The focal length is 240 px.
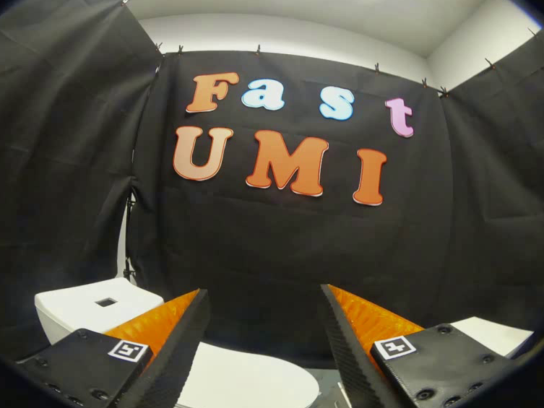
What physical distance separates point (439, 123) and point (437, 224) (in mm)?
733

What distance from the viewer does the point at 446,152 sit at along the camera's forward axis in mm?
1123

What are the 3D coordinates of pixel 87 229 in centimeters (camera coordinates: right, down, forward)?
(-98.2, 17.0, 97.4)

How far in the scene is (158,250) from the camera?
1264 millimetres

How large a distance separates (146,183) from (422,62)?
2496mm

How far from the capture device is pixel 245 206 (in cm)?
116.8

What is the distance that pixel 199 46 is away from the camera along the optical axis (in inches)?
56.88

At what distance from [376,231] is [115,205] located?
4.692 ft

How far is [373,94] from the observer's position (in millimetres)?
1178

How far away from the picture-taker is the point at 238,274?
1.157m

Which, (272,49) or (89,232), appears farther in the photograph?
(272,49)

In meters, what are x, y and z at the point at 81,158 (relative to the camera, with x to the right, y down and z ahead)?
(-0.952, -0.251, 0.879)

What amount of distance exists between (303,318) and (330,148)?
1.031 meters

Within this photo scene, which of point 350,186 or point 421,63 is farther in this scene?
point 421,63

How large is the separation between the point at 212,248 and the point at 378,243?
85.0cm

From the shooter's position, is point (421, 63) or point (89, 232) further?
point (421, 63)

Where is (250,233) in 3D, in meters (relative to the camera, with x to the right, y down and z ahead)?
(-0.107, 0.169, 1.158)

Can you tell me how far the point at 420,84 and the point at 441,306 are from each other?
165.8 cm

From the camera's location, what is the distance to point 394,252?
1099mm

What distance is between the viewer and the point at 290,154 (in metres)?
1.170

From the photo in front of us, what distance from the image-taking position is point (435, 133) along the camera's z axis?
113.7 cm
